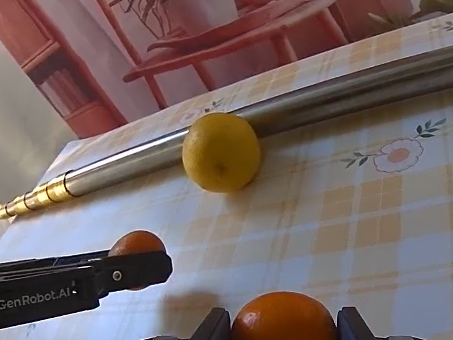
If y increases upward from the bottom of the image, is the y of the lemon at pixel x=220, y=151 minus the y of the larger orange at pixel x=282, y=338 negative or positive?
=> positive
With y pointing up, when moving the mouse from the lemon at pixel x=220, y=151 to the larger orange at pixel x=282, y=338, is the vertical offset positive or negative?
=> negative
